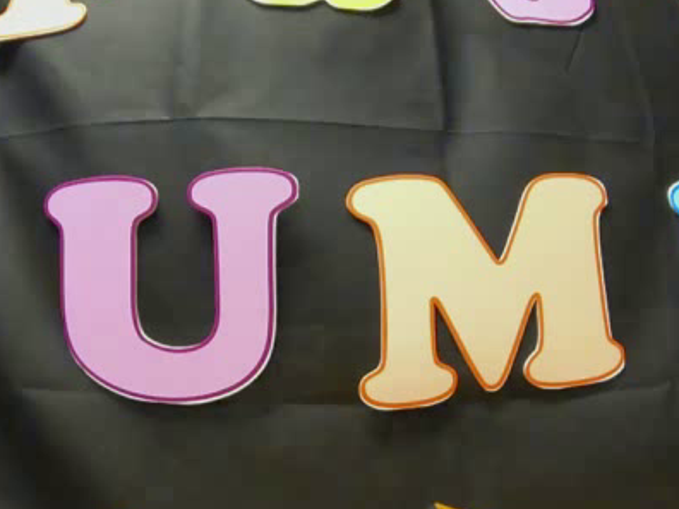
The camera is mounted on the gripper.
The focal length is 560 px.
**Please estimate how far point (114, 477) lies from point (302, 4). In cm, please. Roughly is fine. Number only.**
74

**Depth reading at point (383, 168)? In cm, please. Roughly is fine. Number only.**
64

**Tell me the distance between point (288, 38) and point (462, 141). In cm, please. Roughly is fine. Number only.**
27

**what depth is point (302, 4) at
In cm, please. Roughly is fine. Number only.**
69

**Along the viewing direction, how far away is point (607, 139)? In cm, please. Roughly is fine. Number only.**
67

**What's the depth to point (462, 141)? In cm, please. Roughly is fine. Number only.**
66

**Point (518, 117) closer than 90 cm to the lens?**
yes

